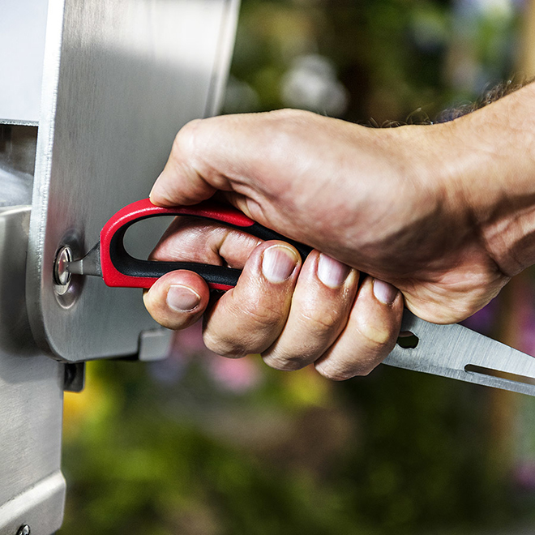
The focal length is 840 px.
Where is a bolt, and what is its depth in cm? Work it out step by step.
Position in the image: (62, 269)
Opposite edges: (60, 294), (64, 246)
Size in pixels = √((64 − 60)² + (294 − 246)²) = 48 px
Real size ≈ 1.8 cm
Depth = focal length × real size / size in pixels = 840 × 1.8 / 48 = 31.5 cm
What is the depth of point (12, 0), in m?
0.310
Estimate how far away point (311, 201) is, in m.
0.316
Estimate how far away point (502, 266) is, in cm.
35.3
